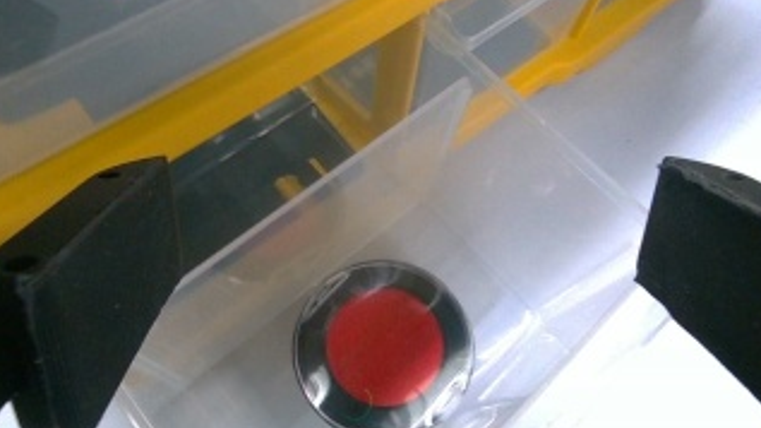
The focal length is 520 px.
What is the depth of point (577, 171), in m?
0.137
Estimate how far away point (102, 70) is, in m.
0.096
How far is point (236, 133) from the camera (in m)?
0.236
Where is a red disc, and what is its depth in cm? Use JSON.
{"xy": [385, 340], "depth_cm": 17.9}
